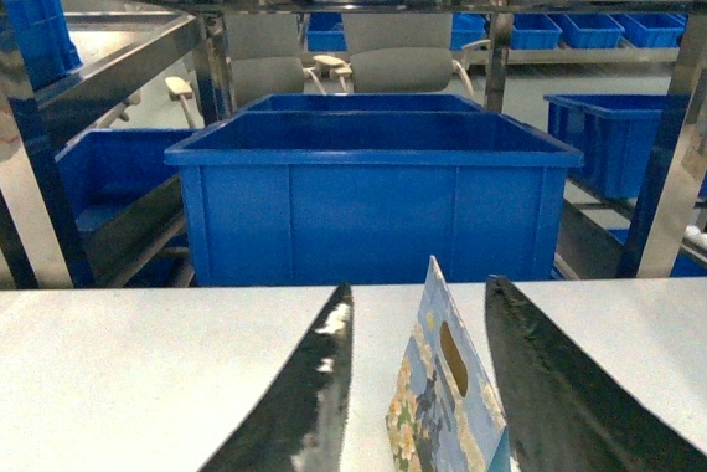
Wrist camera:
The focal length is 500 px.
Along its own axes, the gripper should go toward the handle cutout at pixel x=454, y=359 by 35 millimeters right and 156 millimeters down.
